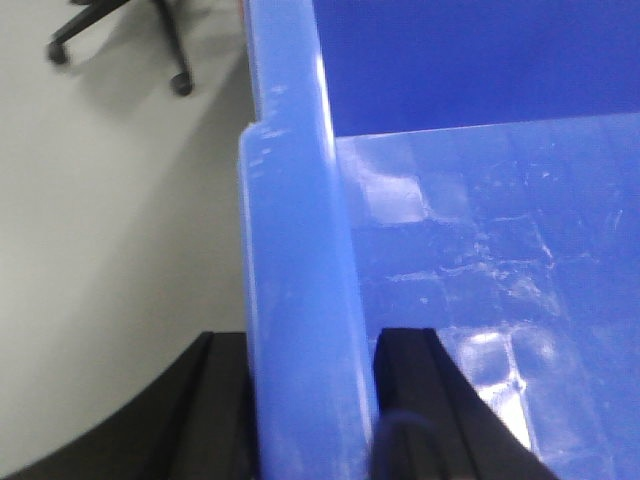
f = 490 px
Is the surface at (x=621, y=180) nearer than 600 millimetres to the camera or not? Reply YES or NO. YES
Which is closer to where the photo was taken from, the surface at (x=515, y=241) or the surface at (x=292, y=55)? the surface at (x=292, y=55)
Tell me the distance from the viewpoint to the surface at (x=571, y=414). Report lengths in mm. 250 millimetres
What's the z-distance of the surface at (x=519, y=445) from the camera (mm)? 72 millimetres
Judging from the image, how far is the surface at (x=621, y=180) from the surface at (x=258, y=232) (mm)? 284 millimetres
